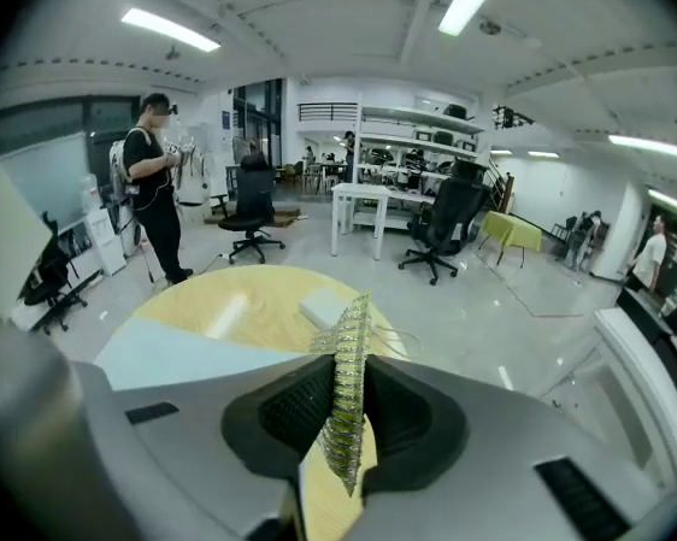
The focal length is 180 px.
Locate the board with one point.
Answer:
(166, 354)

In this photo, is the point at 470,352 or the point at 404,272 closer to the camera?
the point at 470,352

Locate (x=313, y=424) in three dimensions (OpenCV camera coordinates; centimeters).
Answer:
(-1.5, 8.8, 8.6)

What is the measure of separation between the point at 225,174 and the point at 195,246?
6.603 feet

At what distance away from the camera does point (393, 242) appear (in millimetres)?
2535

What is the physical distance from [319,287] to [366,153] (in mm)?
2649

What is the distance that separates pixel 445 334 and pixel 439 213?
1.024 metres

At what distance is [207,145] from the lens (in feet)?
9.176

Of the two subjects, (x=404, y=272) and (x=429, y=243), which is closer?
(x=429, y=243)

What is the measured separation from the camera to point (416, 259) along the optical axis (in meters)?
1.871

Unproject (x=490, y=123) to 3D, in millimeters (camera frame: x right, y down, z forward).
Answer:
(2545, -2509, 1932)

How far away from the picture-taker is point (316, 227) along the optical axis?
9.812ft

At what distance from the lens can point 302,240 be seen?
99.43 inches

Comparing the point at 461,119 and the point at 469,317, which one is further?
the point at 461,119

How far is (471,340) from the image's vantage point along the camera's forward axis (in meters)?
1.130

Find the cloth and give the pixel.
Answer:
(348, 375)

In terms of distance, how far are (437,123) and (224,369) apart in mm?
3486

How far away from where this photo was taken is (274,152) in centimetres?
505.3

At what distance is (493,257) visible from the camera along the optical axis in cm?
234.5
